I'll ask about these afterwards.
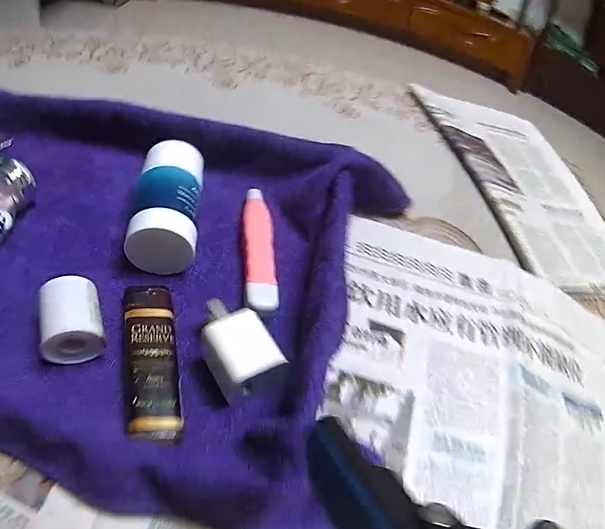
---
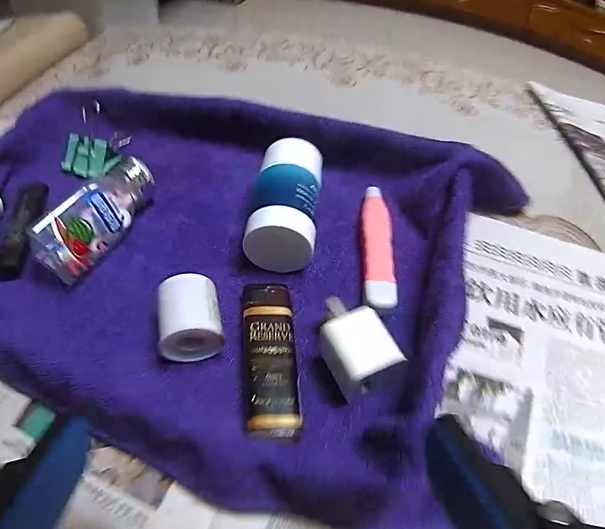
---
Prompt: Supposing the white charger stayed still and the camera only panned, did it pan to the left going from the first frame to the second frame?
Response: Yes

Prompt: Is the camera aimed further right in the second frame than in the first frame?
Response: No

